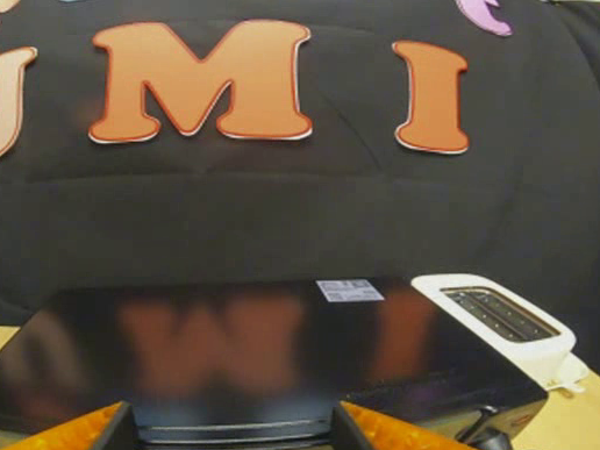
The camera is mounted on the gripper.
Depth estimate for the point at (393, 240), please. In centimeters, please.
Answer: about 70.1 cm
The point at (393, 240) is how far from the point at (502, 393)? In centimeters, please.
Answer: about 51.3 cm
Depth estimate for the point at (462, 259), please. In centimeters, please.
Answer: about 73.8 cm
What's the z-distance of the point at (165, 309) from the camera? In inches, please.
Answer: about 11.7 in
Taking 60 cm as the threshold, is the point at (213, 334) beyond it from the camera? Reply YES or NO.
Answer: NO
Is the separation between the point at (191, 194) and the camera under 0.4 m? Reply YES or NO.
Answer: NO
